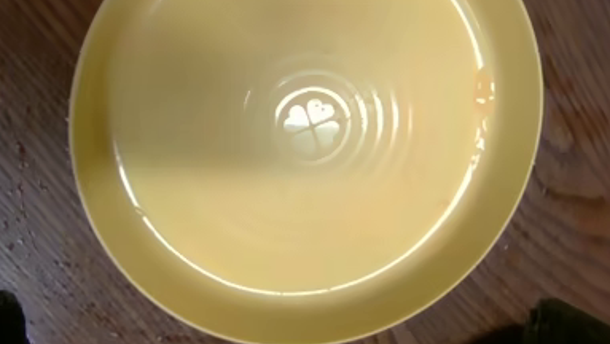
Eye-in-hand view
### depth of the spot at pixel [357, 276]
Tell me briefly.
Close to 24.8 centimeters.

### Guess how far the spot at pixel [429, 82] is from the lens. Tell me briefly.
The depth is 22.8 centimeters.

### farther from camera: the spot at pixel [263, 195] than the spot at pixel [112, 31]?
yes

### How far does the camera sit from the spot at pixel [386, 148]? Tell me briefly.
I'd say 23.5 centimeters.

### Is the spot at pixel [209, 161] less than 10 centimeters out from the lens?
no

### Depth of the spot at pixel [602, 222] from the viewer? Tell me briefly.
Roughly 28.2 centimeters from the viewpoint.

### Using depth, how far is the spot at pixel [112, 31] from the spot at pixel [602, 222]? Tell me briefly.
About 25.9 centimeters.

